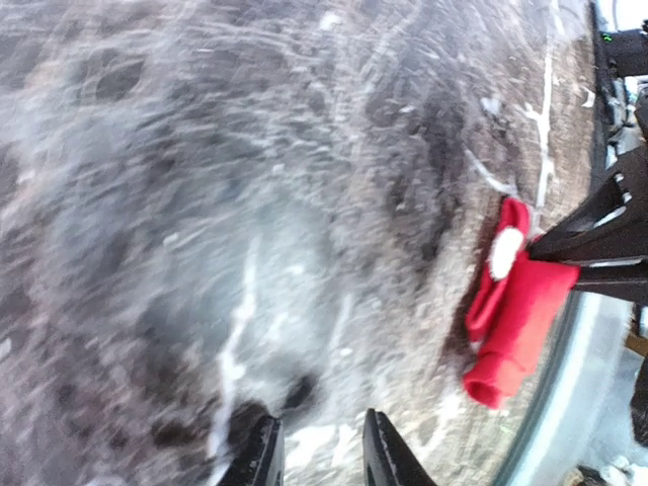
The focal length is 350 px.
[INFO] closest between point <577, 57> and point <337, 197>: Point <337, 197>.
[INFO] point <596, 401> z-depth: 39.1 cm.
[INFO] Euclidean point <247, 323>–point <337, 197>: 4.4 cm.
